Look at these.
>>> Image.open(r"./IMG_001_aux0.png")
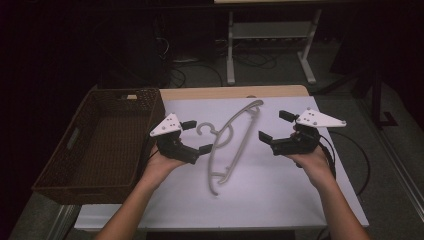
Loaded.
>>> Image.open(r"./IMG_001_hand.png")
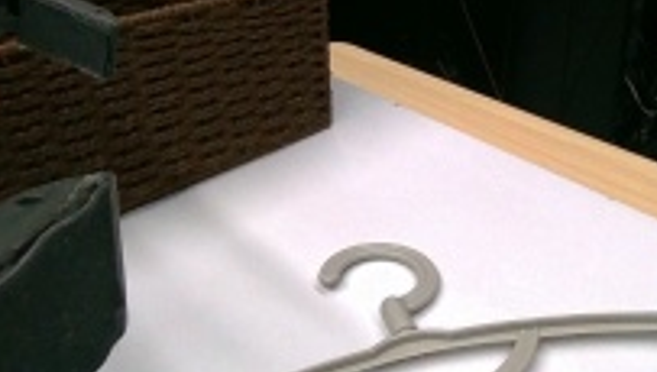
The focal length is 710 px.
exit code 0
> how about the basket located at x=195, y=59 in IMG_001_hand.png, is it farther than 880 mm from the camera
no
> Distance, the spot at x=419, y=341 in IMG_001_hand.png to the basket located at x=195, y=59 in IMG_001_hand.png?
approx 229 mm
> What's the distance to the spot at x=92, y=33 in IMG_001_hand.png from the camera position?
The camera is 255 mm from the spot at x=92, y=33 in IMG_001_hand.png.
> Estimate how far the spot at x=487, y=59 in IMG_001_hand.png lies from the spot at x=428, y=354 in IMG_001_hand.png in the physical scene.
Roughly 1381 mm in a straight line.
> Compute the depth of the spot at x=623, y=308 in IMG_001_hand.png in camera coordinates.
It's 357 mm away.
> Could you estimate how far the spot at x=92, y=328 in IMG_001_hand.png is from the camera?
Its depth is about 87 mm.
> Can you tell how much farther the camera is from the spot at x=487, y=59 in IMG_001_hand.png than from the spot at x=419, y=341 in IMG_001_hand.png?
Around 1282 mm deeper.
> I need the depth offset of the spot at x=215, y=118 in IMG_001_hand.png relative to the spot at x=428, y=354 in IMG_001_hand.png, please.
Roughly 141 mm farther from the camera.
